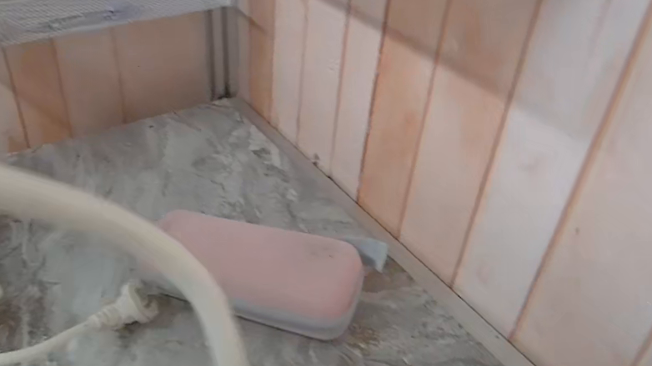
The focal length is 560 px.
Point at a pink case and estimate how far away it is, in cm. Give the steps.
Position in the image: (290, 278)
Edge pixels: (248, 317), (265, 226)
Size in the image = √((265 - 248)² + (317 - 226)²) = 93 px
True size ≈ 7.0 cm
Distance from the camera = focal length · true size / size in the image = 560 · 7.0 / 93 = 42.2 cm
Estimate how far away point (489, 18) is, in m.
0.389
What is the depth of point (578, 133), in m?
0.352
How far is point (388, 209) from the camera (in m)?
0.539
